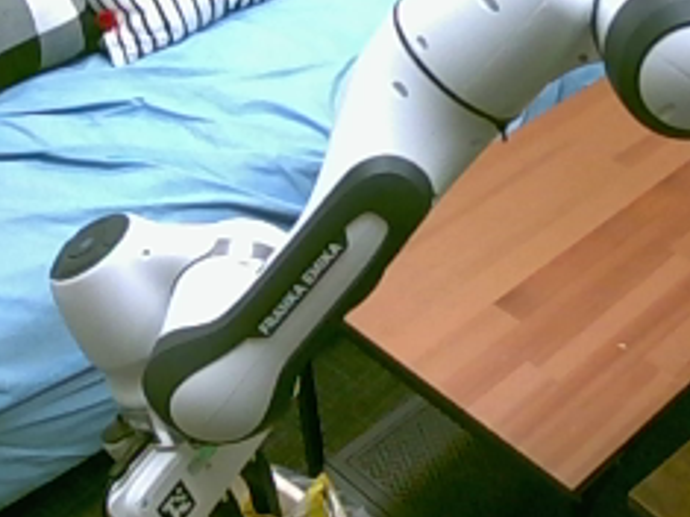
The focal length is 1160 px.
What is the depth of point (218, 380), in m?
0.77
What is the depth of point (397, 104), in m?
0.75
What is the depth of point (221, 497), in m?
0.96
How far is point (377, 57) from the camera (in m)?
0.76
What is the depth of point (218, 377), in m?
0.77
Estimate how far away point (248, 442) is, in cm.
97.6
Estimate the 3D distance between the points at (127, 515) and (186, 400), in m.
0.17
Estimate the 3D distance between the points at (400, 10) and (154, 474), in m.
0.41
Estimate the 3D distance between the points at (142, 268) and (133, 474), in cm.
17.2
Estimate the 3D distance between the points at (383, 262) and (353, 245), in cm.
2.5
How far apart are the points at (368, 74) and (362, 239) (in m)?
0.11
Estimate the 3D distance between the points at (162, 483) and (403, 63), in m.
0.40
